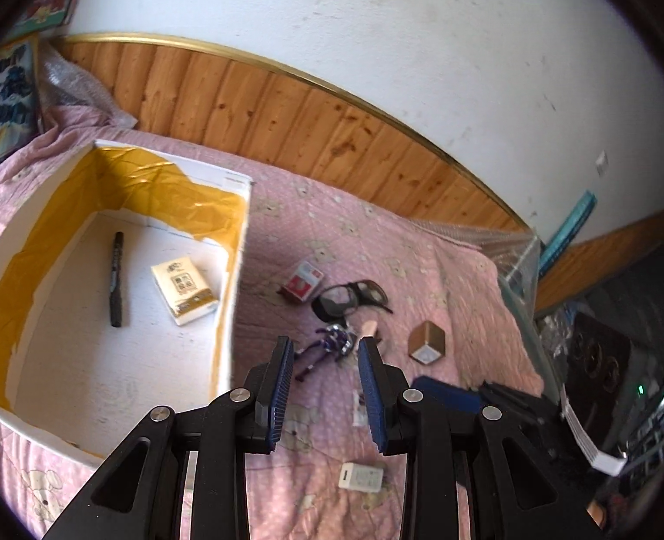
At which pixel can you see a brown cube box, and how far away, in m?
(426, 342), 0.376 m

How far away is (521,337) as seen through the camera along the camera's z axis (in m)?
0.670

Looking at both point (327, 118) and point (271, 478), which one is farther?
point (327, 118)

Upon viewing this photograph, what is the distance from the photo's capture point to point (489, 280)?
0.798 meters

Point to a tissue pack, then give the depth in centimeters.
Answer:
(185, 288), 25.9 centimeters

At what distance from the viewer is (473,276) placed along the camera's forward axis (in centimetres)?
76.0

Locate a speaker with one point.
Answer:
[605, 356]

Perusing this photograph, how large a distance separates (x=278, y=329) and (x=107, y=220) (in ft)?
0.949

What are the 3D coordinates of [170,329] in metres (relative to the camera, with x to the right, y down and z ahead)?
(-0.173, 0.064, 0.246)

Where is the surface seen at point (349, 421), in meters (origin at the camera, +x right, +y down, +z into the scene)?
(0.021, 0.176, 0.279)

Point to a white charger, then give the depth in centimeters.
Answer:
(361, 476), 21.9 centimeters

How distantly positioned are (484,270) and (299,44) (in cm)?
84.2

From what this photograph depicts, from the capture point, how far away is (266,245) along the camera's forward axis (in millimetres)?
408

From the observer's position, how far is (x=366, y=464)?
248 mm

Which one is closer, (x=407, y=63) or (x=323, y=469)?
(x=323, y=469)

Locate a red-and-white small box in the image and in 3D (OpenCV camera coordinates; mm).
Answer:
(302, 282), at (-41, 18, 373)

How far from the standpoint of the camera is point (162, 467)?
0.043m

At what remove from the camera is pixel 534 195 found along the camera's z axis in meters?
0.737

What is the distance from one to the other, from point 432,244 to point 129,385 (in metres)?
0.741

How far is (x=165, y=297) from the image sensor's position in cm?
24.5

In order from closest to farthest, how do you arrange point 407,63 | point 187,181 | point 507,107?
point 187,181, point 407,63, point 507,107

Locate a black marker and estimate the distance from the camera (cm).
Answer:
(116, 279), 22.9 cm

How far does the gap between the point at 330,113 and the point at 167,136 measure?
37.5cm
